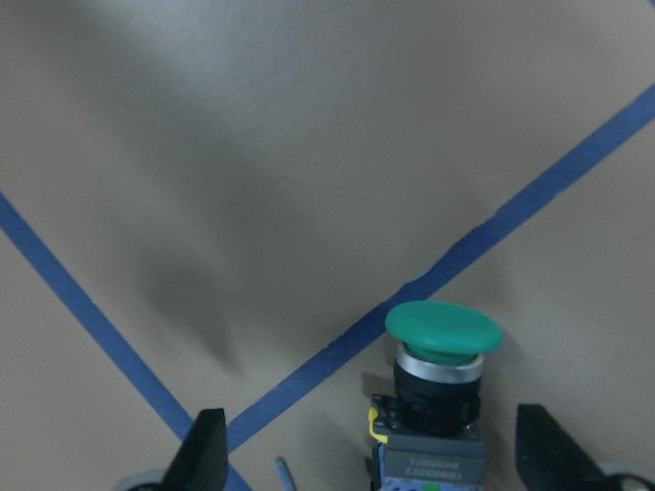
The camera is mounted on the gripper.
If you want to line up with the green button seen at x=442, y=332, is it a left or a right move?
Right
